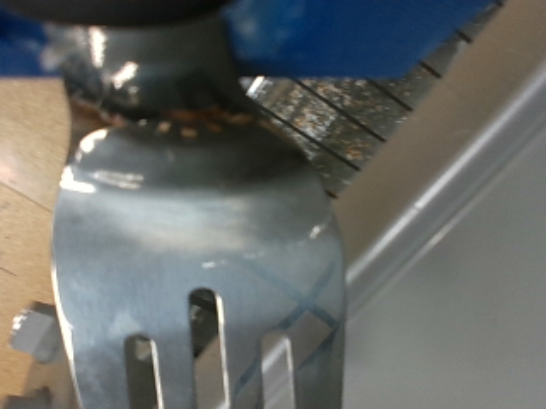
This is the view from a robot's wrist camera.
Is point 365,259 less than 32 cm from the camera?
yes
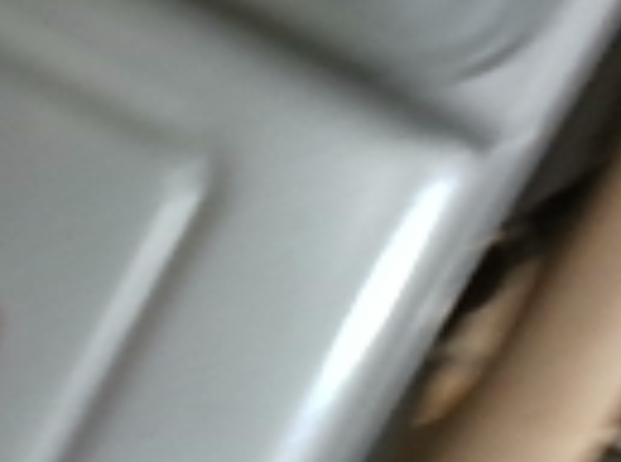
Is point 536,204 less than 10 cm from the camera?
no
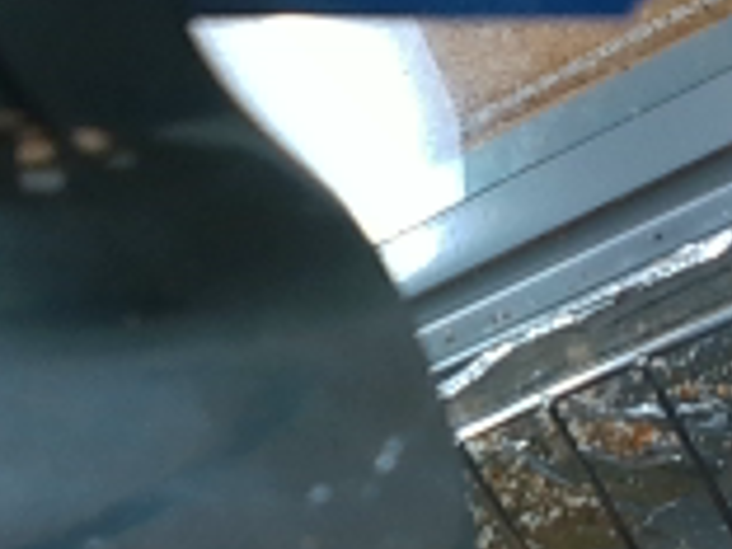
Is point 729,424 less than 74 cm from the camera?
yes
